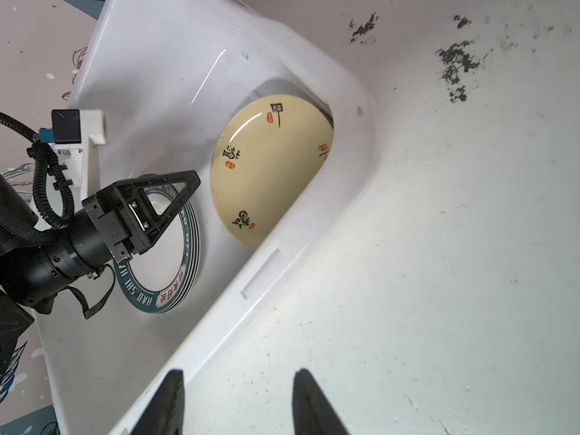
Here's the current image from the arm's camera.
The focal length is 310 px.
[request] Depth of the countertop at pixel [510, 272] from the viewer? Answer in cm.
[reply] 25.5 centimeters
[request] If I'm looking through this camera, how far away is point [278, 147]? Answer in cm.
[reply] 32.9 centimeters
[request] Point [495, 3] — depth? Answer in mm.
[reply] 263 millimeters
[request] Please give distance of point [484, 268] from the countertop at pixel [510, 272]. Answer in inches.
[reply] 0.6 inches
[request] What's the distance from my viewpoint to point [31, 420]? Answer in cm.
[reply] 58.7 centimeters
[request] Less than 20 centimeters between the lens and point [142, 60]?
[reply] no
